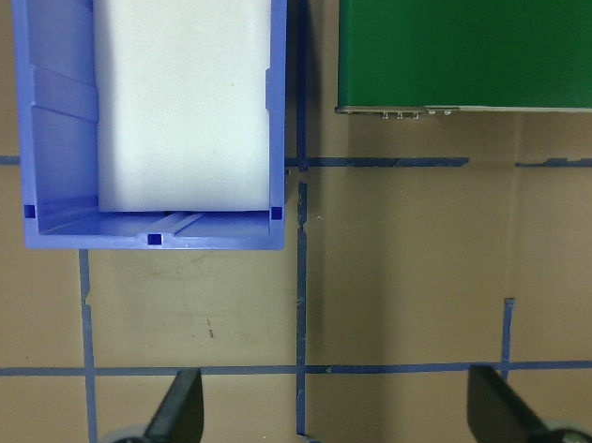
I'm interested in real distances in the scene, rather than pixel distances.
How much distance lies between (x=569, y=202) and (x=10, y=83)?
0.613 metres

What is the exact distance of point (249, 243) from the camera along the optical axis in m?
0.339

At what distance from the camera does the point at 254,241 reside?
33.9 cm

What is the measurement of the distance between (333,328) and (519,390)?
0.232 meters

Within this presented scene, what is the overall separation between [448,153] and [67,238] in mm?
377

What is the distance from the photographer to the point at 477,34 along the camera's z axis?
1.270 feet

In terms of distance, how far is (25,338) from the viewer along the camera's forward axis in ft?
1.603

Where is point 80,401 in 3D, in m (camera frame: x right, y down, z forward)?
(-0.248, 0.207, 0.499)

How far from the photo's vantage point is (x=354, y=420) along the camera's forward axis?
1.661 feet

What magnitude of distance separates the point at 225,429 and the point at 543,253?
415 mm

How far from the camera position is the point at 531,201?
47.6cm

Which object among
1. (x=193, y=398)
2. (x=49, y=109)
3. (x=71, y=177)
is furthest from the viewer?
(x=71, y=177)

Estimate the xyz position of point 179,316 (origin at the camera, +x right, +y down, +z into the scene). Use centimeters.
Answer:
(-13.0, 10.6, 48.7)

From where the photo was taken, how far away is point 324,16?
0.448 metres

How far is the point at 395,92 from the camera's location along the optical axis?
1.287ft

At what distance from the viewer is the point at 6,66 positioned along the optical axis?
450 millimetres

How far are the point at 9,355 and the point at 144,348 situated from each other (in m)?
0.152

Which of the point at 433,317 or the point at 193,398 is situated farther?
the point at 433,317

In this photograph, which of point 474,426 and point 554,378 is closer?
point 474,426

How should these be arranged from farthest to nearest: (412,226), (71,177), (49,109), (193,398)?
(412,226) > (71,177) > (49,109) > (193,398)

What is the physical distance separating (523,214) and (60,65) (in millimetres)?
479

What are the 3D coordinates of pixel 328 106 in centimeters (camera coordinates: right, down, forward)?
(3.5, -12.2, 46.0)
